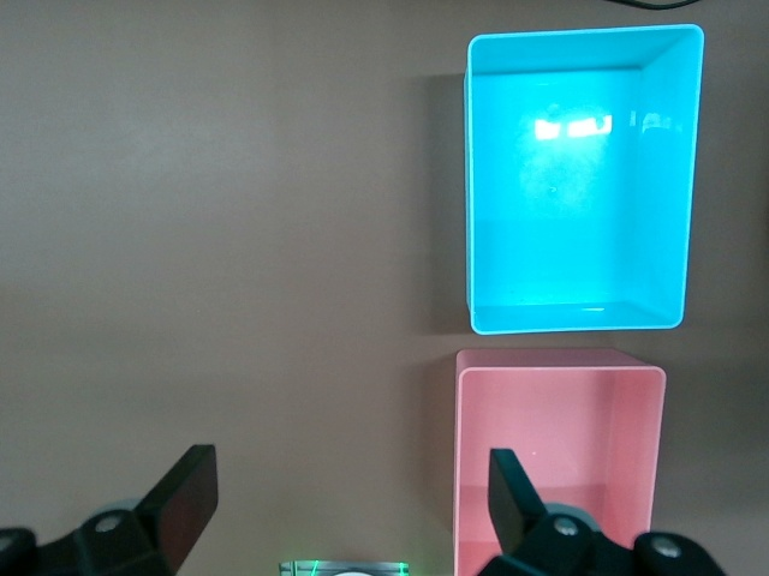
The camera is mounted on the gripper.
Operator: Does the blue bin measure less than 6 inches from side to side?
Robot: no
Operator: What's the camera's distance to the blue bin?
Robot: about 23.7 inches
